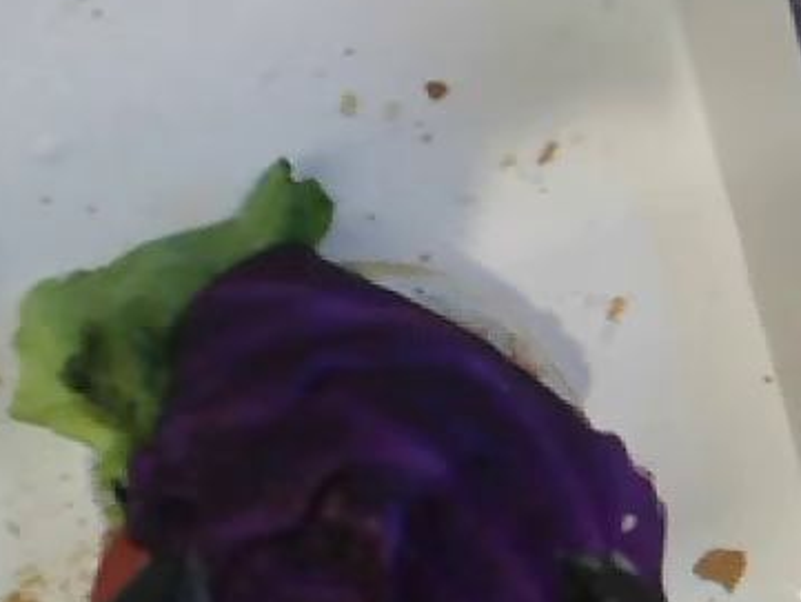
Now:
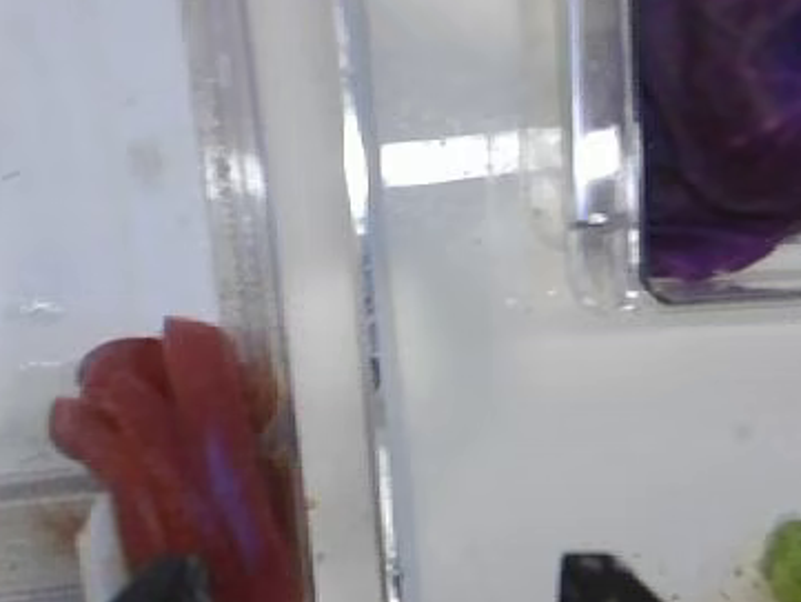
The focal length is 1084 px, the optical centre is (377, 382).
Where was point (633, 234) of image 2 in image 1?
out of view
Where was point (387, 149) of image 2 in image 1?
out of view
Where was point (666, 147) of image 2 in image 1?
out of view
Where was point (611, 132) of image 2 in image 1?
out of view
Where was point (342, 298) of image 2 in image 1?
out of view
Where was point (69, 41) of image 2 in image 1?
out of view
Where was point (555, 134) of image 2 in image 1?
out of view
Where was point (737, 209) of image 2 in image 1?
out of view
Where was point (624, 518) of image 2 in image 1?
out of view
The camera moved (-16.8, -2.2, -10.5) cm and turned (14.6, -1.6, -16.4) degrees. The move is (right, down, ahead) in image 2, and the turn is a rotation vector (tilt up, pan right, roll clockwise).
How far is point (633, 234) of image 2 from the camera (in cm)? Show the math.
Match in image 1: out of view, so can't triangulate
Estimated depth ≈ 24.2 cm
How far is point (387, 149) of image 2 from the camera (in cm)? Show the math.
Match in image 1: out of view, so can't triangulate
Estimated depth ≈ 28.4 cm
